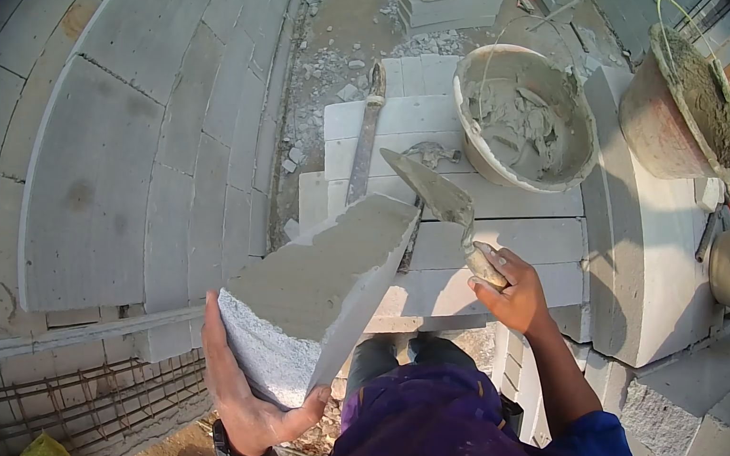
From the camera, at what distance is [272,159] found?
1.472 meters

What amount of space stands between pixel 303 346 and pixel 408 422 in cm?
25.3

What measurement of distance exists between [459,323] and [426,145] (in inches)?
19.13

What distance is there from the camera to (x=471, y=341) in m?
1.269

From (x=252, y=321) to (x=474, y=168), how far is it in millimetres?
534

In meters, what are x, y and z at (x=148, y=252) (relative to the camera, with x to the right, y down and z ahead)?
(-0.624, 0.061, 0.670)

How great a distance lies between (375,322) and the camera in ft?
2.594

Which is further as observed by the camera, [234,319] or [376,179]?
[376,179]

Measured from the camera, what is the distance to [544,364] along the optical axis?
0.321 metres

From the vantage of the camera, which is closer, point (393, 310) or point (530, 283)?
point (530, 283)

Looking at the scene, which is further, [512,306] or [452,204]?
[452,204]

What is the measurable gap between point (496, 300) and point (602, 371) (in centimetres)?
40.0

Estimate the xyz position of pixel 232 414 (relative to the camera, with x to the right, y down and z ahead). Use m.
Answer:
(-0.120, 0.164, 0.202)

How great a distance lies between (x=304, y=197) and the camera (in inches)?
49.90

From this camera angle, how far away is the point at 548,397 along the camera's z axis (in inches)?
12.50

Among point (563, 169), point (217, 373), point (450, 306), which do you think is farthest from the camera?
point (450, 306)

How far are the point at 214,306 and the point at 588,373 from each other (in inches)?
29.35

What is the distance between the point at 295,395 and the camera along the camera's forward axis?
8.50 inches

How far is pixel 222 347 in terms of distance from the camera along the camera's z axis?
20.6 centimetres

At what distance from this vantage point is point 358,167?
2.086 feet

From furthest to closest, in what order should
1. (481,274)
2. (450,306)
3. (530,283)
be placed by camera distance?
(450,306) > (481,274) > (530,283)

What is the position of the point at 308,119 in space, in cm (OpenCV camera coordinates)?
(-32.1, -61.7, 155.1)

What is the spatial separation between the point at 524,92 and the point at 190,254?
3.424 feet
